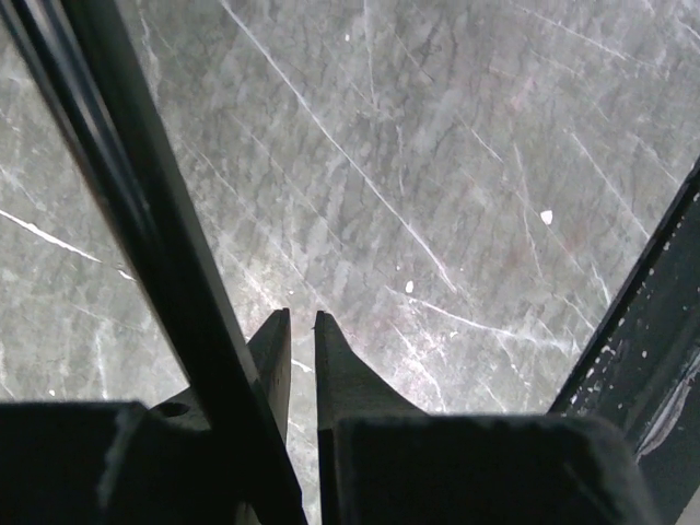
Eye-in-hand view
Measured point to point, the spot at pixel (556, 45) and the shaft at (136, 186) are 34.4 cm apart.
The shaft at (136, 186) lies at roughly 4.8 cm from the camera.
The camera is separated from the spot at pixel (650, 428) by 35.0 cm.
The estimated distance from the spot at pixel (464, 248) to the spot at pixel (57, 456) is 31.7 cm.
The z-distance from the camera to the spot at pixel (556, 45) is 32.0 cm.
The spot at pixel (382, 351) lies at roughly 33.5 cm from the camera.
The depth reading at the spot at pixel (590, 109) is 32.7 cm.
